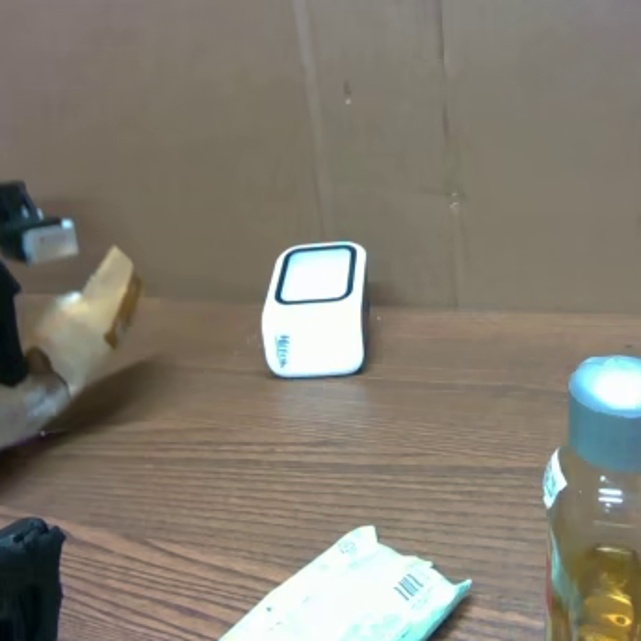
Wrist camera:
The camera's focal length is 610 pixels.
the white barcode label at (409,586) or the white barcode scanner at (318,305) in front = the white barcode label
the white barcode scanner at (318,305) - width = 9.3 centimetres
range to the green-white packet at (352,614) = 28.0 centimetres
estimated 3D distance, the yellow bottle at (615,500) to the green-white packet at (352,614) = 15.3 centimetres
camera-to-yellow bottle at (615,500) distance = 17.9 centimetres
